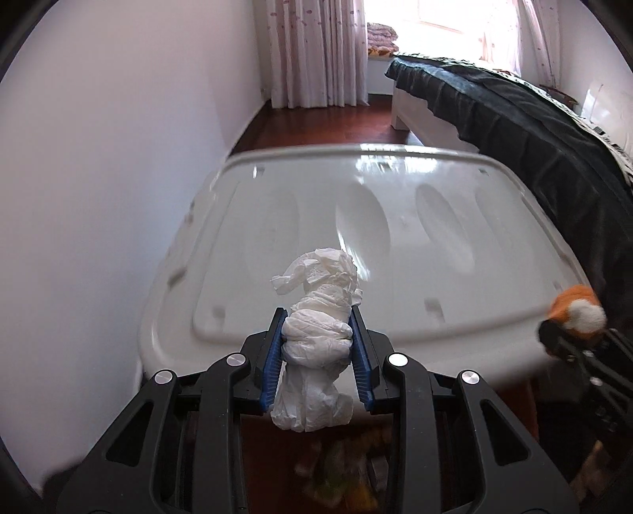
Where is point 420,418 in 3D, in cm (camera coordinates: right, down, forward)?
(2.6, 4.2, 4.9)

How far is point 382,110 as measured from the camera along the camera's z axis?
170.0 centimetres

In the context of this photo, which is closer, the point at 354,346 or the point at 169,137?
the point at 354,346

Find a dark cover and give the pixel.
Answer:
(534, 130)

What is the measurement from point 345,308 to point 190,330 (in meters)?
0.200

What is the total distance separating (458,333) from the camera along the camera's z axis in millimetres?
209

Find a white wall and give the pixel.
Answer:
(99, 177)

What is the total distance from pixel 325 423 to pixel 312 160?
0.428 meters

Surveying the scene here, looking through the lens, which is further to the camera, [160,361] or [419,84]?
[419,84]

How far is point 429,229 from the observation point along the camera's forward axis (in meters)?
0.305

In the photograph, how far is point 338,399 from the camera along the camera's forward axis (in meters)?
0.095

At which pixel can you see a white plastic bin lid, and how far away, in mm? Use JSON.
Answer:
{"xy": [395, 237], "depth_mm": 299}

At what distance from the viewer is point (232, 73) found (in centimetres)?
100.1

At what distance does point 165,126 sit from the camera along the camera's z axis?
1.832 ft

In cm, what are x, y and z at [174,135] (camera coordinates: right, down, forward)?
(-46.8, -39.7, 62.1)

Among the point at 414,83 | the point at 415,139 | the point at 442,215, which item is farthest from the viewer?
the point at 415,139

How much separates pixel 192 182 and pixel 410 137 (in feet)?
4.184

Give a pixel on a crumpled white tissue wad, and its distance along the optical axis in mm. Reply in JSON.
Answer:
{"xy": [317, 335], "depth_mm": 94}

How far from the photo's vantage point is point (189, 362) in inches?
8.00

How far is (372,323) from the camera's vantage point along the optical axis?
0.226 metres

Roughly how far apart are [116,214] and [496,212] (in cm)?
76.5

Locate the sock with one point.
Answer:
[578,308]
